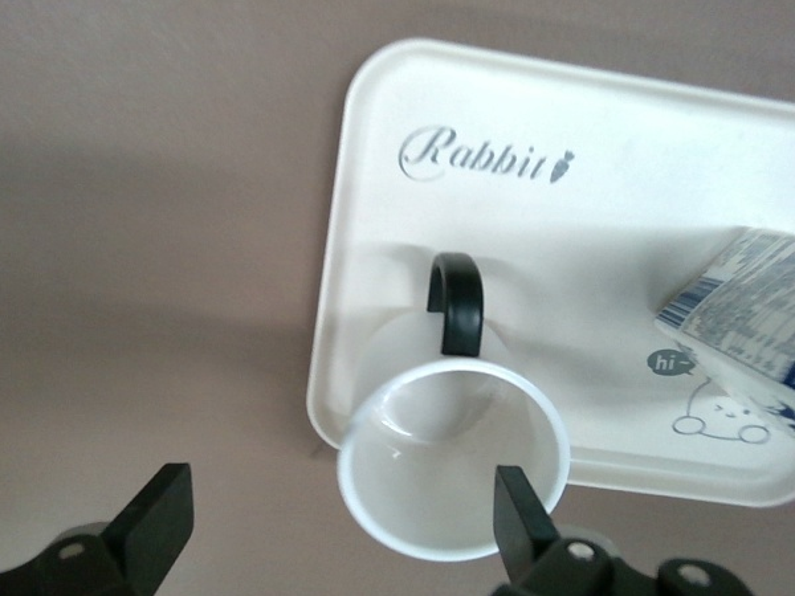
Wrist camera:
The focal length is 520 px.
Q: Looking from the bottom of the picture upward, is the cup seen later than the black handle? Format: JSON
A: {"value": "no"}
Q: As the wrist camera sees it, which direction, right or left, takes the gripper away from contact with the black handle? Format: JSON
A: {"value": "left"}
Q: If I draw an arrow from the black handle to the gripper, does it point left or right? Format: JSON
A: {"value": "left"}
